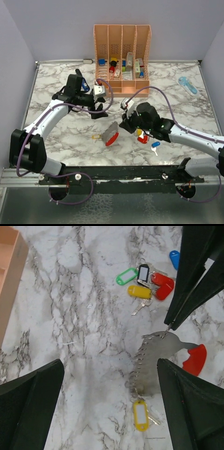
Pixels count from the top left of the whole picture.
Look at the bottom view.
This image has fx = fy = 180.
### gap between jaw tips and the yellow-tagged key near (140,415)? Round it. Spell it out.
Seven inches

